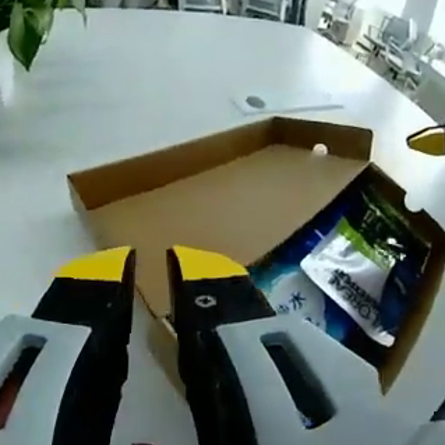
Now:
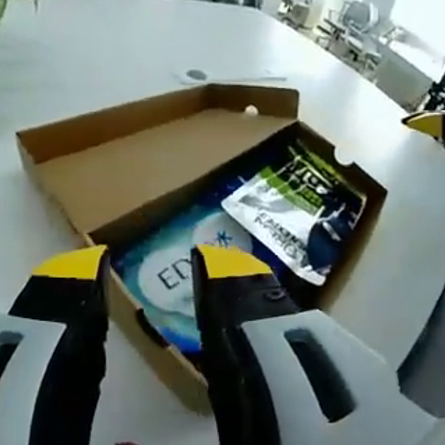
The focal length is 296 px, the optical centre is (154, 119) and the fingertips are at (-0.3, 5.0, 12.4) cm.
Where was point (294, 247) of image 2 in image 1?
[368, 308]
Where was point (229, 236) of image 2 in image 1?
[303, 297]
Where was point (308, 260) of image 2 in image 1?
[381, 320]
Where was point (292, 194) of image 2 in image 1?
[366, 247]
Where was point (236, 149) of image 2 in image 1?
[318, 203]
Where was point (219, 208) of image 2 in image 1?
[297, 267]
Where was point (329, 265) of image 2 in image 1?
[398, 323]
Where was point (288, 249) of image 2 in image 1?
[362, 310]
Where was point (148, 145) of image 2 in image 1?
[215, 191]
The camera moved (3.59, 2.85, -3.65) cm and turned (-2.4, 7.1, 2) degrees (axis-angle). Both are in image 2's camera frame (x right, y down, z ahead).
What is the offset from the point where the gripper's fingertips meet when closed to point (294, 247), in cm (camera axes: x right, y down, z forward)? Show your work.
In image 1: (368, 308)
Lens distortion: too large to triangulate
Depth by eye ≈ 21.6 cm
Right of the camera ≈ 12.0 cm
Down from the camera ≈ 11.0 cm
Offset = (right, down, depth) − fingertips = (12.0, 11.0, 21.6) − (-0.3, 5.0, 12.4) = (12.3, 6.0, 9.2) cm
If I closed now, would that point be between the fingertips? no
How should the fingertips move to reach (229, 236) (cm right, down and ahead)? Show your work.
In image 1: (303, 297)
Lens distortion: too large to triangulate
Depth by eye ≈ 24.5 cm
Right of the camera ≈ 6.8 cm
Down from the camera ≈ 10.5 cm
Offset = (right, down, depth) − fingertips = (6.8, 10.5, 24.5) − (-0.3, 5.0, 12.4) = (7.1, 5.5, 12.1) cm
If I closed now, would that point be between the fingertips? no
